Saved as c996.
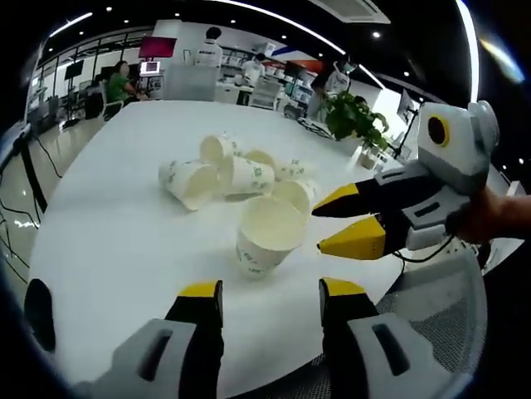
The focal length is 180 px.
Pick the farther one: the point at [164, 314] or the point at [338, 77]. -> That would be the point at [338, 77].
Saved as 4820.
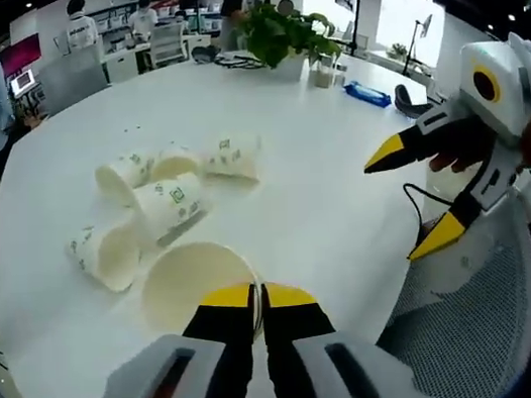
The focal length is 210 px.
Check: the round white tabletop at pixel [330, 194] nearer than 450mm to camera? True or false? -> True.
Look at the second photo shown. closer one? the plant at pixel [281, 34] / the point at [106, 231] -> The point at [106, 231] sits closer.
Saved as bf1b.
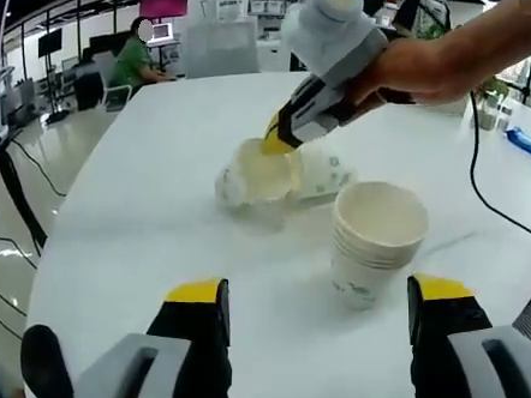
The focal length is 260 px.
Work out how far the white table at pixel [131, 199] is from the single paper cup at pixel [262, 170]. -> My estimate is 226mm.
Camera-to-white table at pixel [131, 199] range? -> 364mm or so.
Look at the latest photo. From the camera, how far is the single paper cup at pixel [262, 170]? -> Roughly 289mm from the viewpoint.
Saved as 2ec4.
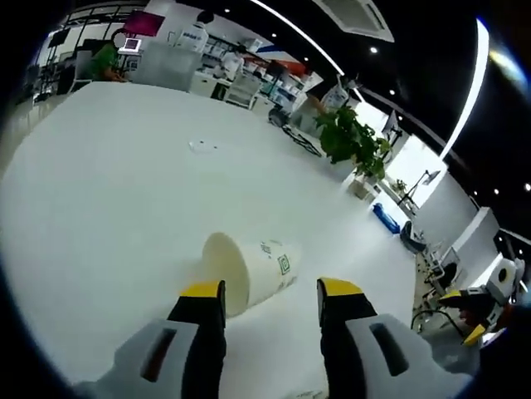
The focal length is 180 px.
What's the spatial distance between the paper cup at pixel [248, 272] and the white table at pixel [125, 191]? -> Straight line: 193mm.
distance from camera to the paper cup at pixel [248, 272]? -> The camera is 116mm from the paper cup at pixel [248, 272].
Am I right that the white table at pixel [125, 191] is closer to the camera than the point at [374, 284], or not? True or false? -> True.
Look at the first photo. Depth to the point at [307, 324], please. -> Depth: 171mm.
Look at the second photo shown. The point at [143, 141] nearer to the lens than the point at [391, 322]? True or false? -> False.
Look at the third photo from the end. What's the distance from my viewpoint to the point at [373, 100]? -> The point at [373, 100] sits about 623mm away.
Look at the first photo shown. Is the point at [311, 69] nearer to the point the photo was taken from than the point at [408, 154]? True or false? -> False.
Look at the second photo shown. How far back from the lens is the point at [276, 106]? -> Approximately 534mm.
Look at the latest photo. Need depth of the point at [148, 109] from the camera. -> I'd estimate 370mm.
